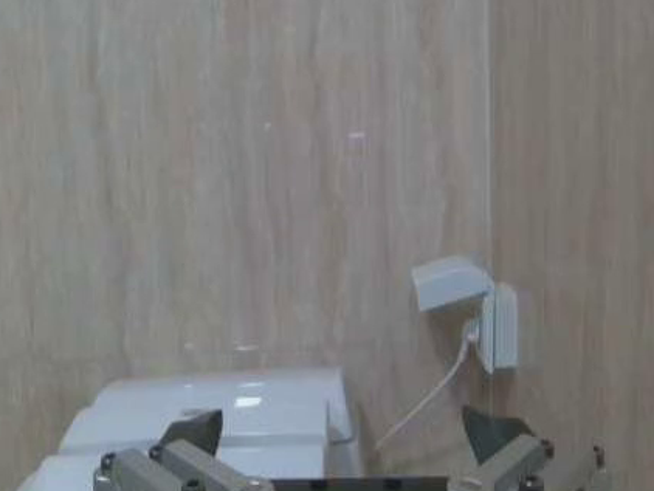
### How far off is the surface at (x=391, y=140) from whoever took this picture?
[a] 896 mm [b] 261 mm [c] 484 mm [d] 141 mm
[a] 896 mm

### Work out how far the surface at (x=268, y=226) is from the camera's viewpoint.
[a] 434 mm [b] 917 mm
[b] 917 mm

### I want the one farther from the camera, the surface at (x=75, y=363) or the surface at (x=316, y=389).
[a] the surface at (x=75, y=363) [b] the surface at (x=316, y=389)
[a] the surface at (x=75, y=363)

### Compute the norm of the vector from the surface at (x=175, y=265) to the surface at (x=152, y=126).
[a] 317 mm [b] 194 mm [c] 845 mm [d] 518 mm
[b] 194 mm

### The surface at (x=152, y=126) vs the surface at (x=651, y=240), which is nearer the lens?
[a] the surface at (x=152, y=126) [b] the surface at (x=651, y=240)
[b] the surface at (x=651, y=240)

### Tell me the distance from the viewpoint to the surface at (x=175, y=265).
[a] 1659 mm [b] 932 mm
[b] 932 mm

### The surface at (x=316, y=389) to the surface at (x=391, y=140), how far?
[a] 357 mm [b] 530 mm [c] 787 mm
[a] 357 mm

